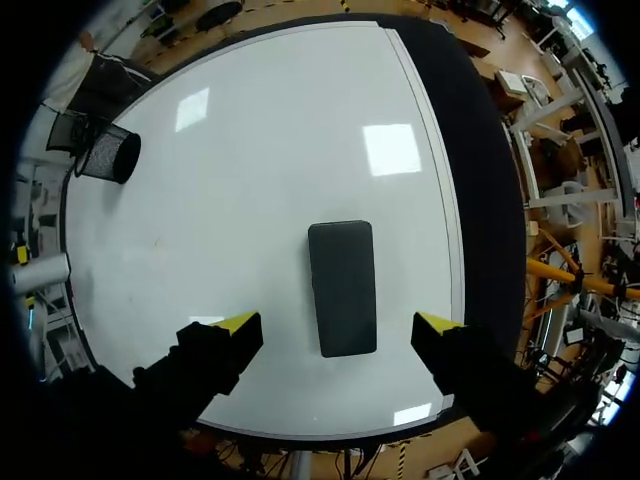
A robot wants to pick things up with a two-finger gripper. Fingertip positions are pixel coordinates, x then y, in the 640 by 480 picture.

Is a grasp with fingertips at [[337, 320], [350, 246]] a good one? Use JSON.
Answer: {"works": false, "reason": "too_narrow"}

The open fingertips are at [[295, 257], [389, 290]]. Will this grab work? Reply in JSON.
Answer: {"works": true}

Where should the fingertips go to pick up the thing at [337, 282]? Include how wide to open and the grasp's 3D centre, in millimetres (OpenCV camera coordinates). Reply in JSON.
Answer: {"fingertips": [[304, 287], [382, 281]], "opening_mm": 69, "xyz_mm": [10, 39, 182]}

